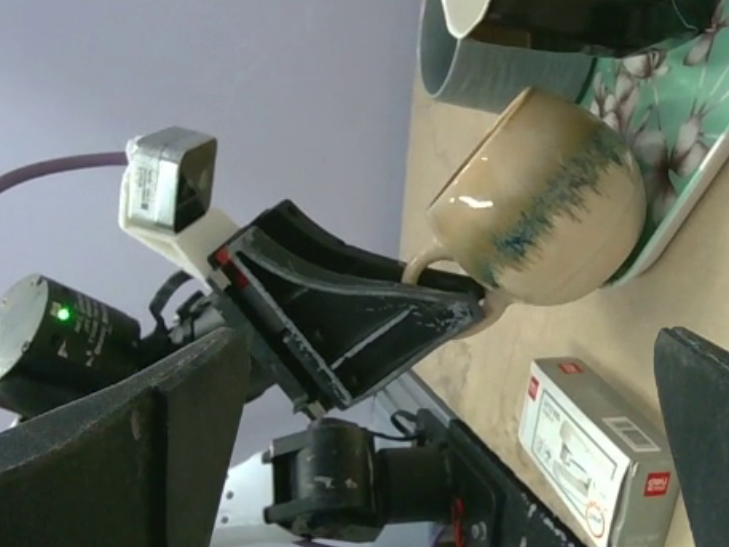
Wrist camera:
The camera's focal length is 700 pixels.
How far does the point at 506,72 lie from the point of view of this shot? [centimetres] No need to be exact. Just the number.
39
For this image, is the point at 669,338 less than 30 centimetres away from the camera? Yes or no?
Yes.
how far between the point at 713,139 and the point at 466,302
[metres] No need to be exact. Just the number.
0.14
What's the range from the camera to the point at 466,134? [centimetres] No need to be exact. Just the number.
62
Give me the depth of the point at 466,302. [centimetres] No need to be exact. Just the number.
34
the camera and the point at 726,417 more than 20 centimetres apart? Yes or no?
No.
